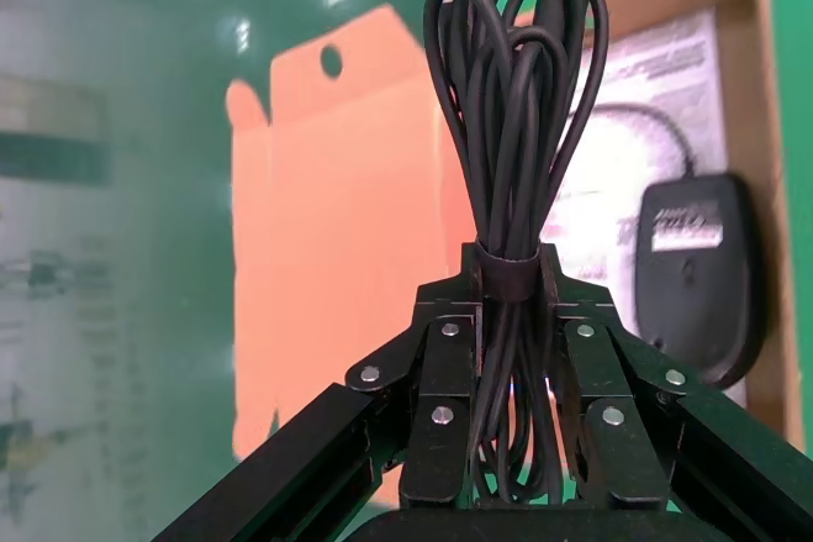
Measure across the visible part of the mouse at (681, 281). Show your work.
Physical size ≈ 6.1 cm
Endpoints: (634, 283), (765, 279)
Size in the image = sqrt((765 - 634)^2 + (283 - 279)^2) = 131 px
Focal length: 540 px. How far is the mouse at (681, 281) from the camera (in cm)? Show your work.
Distance = focal length * physical size / size in the image = 540 * 6.1 / 131 = 25.1 cm
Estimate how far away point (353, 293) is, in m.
0.41
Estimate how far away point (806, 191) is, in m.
0.24
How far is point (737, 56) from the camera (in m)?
0.25
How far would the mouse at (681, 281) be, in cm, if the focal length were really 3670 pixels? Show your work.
Distance = focal length * physical size / size in the image = 3670 * 6.1 / 131 = 170.9 cm
